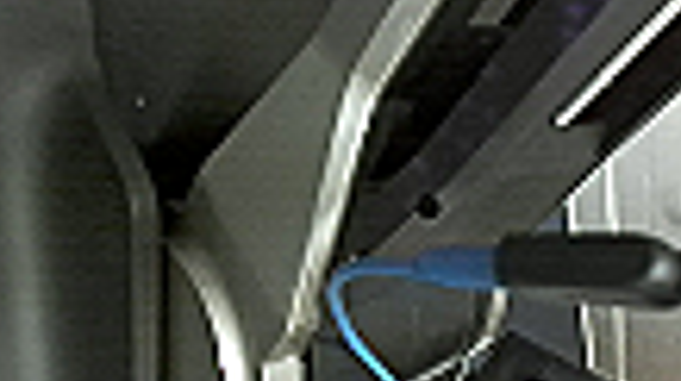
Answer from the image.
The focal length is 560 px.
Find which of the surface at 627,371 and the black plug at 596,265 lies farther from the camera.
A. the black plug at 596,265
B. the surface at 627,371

B. the surface at 627,371

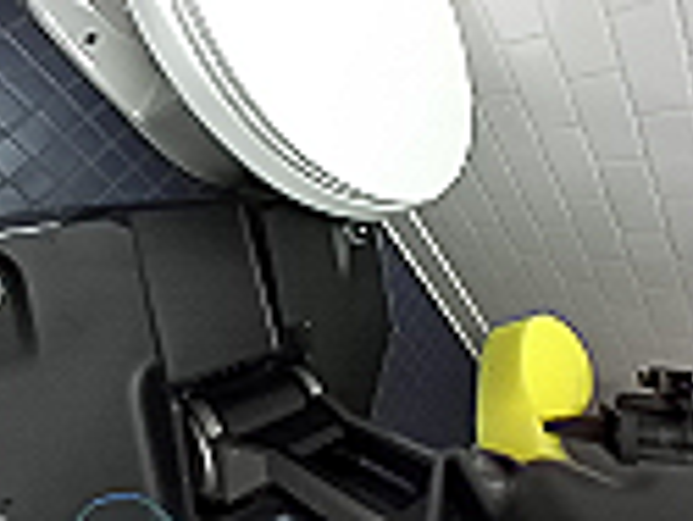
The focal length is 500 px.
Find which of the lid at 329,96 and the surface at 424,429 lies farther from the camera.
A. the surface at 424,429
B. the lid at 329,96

A. the surface at 424,429

